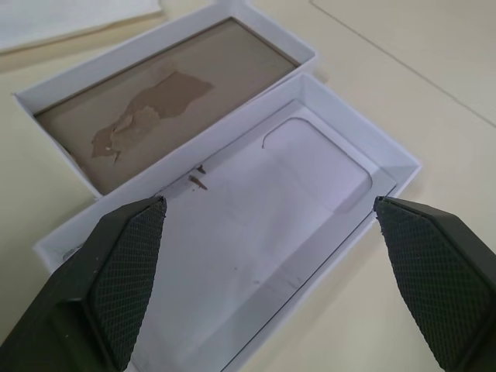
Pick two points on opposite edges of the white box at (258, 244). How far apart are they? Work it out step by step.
True size: about 10.5 cm
Edge pixels: (175, 150), (304, 296)
Size in pixels = sqrt((304 - 175)^2 + (296 - 150)^2) = 195 px
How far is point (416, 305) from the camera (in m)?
0.08
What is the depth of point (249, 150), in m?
0.20
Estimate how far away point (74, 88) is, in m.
0.20
